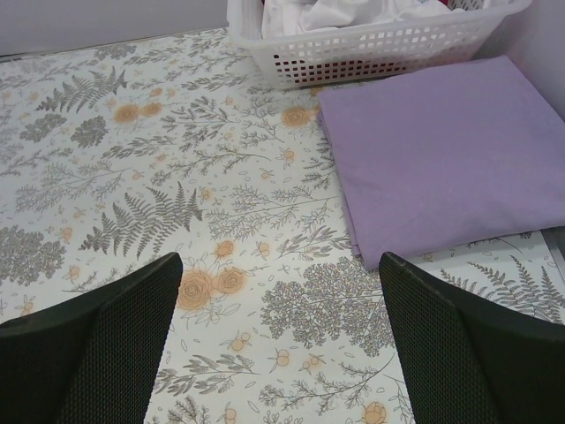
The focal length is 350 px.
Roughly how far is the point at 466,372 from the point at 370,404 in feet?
0.859

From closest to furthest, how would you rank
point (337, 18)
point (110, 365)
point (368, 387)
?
point (110, 365) → point (368, 387) → point (337, 18)

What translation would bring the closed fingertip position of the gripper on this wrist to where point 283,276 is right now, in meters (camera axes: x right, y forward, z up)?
(0.002, 0.221, -0.045)

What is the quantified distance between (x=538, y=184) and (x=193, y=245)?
36.2 centimetres

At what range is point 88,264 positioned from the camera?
409mm

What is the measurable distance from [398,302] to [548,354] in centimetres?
7.2

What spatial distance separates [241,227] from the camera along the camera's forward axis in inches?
15.95

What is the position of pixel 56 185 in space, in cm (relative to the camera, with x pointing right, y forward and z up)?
(-31.5, 47.6, 4.3)

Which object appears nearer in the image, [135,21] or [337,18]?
[337,18]

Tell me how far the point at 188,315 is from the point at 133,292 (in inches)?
10.96

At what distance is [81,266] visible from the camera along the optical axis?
40.9cm

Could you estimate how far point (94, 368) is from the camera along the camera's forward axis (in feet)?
0.268

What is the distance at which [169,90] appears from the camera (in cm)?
53.9

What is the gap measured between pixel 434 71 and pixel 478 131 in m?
0.100

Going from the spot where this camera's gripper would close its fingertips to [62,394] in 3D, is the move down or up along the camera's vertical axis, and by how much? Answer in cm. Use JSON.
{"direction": "down", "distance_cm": 1.7}

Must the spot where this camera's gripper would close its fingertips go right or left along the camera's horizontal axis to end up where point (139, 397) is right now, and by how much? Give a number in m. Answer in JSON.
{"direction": "left", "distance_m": 0.043}

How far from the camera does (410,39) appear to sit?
16.38 inches

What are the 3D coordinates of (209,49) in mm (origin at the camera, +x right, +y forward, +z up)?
(-122, 576, 279)

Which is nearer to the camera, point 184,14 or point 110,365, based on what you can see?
point 110,365

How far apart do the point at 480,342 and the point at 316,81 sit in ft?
1.523

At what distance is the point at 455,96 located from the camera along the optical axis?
39.4cm

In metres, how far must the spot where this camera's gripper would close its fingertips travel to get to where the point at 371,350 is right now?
0.221

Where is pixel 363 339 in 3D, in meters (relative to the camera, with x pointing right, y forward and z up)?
(0.077, 0.329, -0.118)

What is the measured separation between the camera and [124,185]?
1.509ft

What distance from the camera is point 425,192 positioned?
1.142 ft

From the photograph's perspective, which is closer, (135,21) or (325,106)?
(325,106)

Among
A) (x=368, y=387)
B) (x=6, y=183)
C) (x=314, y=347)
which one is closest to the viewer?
(x=368, y=387)
